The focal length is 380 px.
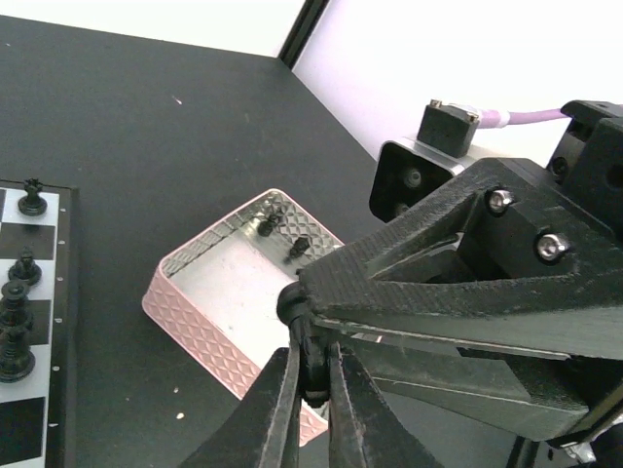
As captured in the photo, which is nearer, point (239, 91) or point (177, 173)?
point (177, 173)

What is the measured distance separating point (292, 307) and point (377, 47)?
697 millimetres

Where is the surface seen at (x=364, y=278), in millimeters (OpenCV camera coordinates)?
(13, 10, 94)

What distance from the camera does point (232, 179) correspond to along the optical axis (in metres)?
0.445

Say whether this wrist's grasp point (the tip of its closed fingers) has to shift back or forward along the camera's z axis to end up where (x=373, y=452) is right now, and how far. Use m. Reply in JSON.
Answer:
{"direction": "back", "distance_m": 0.045}

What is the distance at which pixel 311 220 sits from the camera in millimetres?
403

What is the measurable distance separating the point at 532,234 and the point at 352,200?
456 millimetres

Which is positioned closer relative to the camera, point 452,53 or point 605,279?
point 605,279

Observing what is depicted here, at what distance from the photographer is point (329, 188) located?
1.786 ft

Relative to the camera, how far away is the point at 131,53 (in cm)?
51.1

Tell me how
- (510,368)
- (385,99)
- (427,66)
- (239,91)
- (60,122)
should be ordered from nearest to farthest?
1. (510,368)
2. (60,122)
3. (239,91)
4. (427,66)
5. (385,99)

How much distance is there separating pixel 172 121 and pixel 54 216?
0.214 meters

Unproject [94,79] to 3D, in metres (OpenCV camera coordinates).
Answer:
(-0.251, -0.180, 0.434)

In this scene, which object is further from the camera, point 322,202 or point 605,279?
point 322,202

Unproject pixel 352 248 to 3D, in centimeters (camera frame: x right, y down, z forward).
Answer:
(1.1, 0.3, 10.3)

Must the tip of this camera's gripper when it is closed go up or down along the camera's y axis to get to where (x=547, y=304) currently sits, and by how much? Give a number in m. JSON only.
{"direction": "up", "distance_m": 0.018}

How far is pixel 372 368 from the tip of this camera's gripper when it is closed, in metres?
0.016

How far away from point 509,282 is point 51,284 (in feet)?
0.914

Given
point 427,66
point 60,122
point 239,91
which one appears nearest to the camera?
point 60,122

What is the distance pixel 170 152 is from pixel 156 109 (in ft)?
0.248

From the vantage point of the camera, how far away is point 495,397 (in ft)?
0.332

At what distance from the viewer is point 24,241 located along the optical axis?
263mm

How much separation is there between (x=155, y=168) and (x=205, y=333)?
0.205m

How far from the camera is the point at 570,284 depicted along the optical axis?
0.085 meters

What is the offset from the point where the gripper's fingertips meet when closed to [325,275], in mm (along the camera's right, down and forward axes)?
(2, -23, 0)

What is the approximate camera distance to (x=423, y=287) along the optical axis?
9.1cm

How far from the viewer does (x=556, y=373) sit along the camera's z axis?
0.111m
